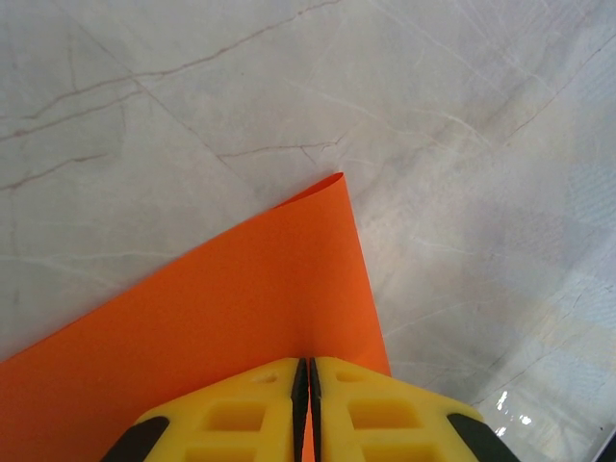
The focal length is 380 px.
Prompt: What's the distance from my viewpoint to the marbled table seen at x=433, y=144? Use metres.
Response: ~0.099 meters

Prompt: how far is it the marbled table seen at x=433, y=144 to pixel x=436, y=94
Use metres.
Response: ~0.012 meters

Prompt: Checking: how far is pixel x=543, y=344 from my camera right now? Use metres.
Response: ~0.189 meters

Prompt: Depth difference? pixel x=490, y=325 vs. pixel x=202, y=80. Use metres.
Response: ~0.086 meters

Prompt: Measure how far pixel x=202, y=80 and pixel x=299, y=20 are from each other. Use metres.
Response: ~0.022 meters

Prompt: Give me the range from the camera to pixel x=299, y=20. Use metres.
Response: ~0.068 meters

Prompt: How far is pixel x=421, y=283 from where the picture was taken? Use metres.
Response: ~0.112 meters

